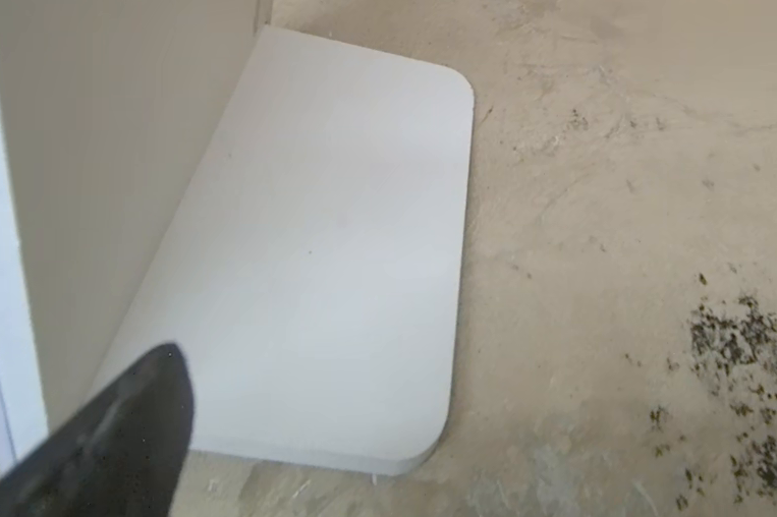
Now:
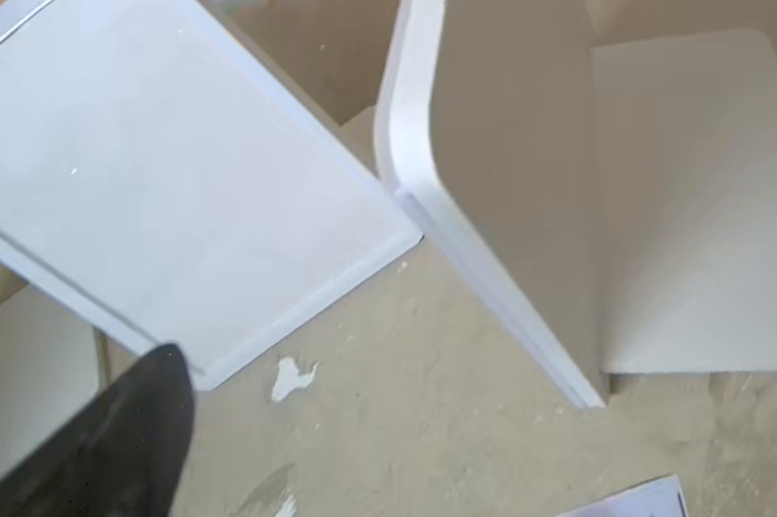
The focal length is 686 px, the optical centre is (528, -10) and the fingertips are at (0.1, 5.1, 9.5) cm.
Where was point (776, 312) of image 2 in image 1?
[379, 383]
